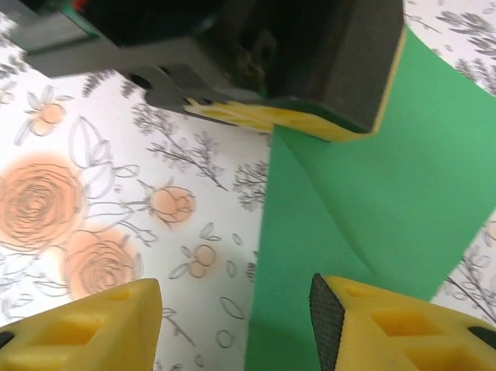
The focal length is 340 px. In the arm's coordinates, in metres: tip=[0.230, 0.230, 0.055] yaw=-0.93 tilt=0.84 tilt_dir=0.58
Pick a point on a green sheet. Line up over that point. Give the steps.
Green sheet: pixel (383, 211)
Going straight down, the gripper lands at: (230, 296)
Offset right in the image ≈ 0.069 m
Offset up in the image ≈ 0.035 m
Image right, in the arm's axes = (cos(yaw), sin(yaw)) = (cos(-0.93), sin(-0.93)) = (0.598, -0.802)
Image up, in the arm's axes = (-sin(yaw), cos(yaw)) = (0.802, 0.598)
Move = offset right · image right + offset up · image up = 0.069 · (0.598, -0.802) + 0.035 · (0.802, 0.598) = (0.069, -0.034) m
New position = tip + move = (0.230, 0.230) + (0.069, -0.034) = (0.299, 0.196) m
Length of the move = √(0.069² + (-0.034)²) = 0.077 m
Lined up before moving (within 0.02 m)? 0.077 ≥ 0.02, so no
